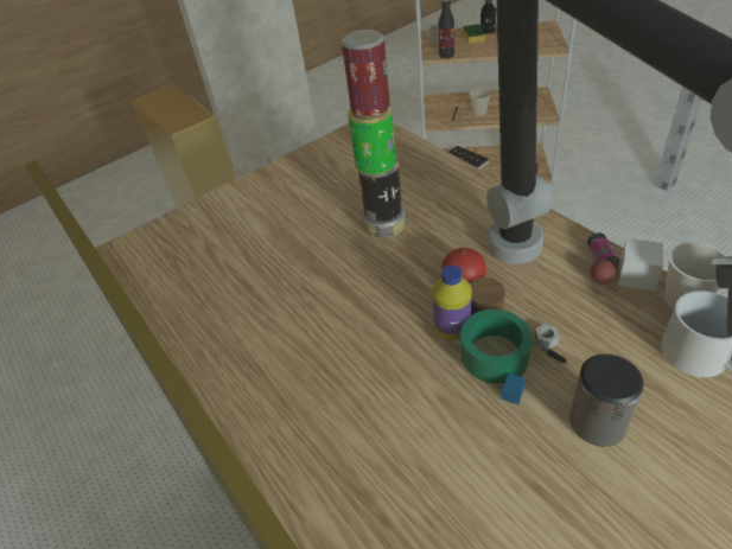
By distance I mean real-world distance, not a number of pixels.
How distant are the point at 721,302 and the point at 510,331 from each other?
11.71 inches

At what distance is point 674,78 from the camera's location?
56.9cm

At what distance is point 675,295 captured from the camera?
89.1cm

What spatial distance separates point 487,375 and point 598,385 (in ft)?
0.573

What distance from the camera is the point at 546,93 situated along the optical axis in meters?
2.557

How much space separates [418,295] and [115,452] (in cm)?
135.6

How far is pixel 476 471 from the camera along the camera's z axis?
0.766 meters

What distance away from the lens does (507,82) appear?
0.832 meters

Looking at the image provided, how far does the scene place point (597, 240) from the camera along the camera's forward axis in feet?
3.275

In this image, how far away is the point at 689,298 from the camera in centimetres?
83.3

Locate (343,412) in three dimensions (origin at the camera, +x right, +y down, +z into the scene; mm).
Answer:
(-32, 199, 851)

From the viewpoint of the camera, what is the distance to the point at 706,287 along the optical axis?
2.776ft

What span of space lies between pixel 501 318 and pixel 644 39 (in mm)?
440

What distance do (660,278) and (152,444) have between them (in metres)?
1.584

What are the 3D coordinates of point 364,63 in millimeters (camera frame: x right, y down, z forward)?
(-1, -321, 867)

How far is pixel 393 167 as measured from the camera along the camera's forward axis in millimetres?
1020

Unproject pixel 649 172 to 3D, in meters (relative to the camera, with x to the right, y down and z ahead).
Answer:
(1.284, -0.462, 2.583)
